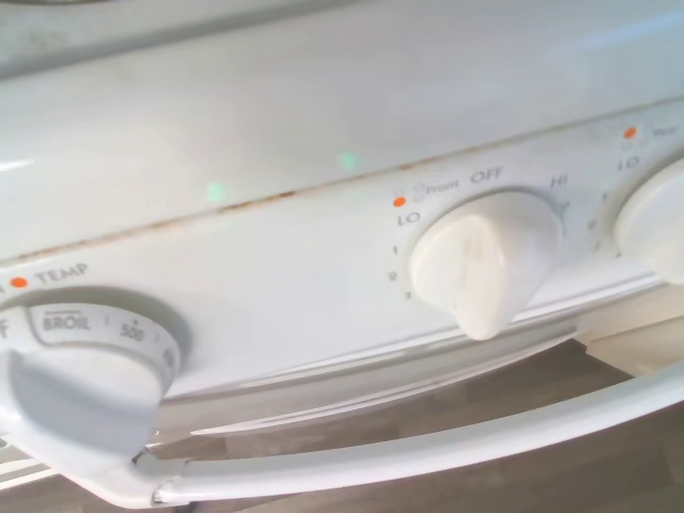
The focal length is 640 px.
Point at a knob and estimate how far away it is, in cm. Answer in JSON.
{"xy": [481, 262], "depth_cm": 18.6}
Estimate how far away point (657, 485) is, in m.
1.051
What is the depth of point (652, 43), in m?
0.167
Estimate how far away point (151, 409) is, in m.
0.194
